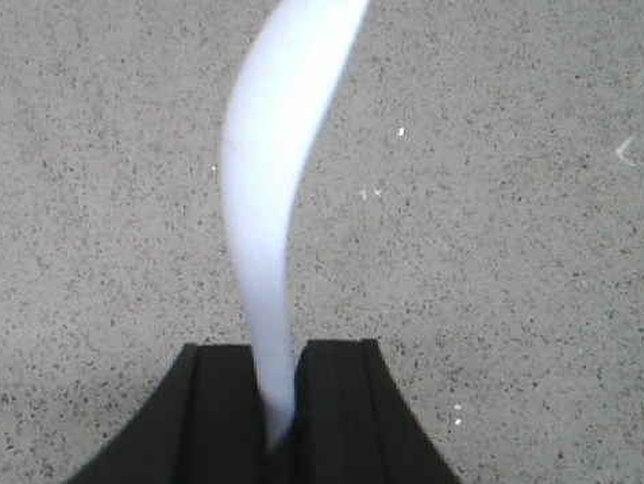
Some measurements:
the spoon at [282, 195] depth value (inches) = 4
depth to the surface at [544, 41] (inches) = 17
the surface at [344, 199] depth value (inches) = 15
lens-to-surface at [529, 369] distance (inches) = 14
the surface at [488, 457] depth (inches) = 13
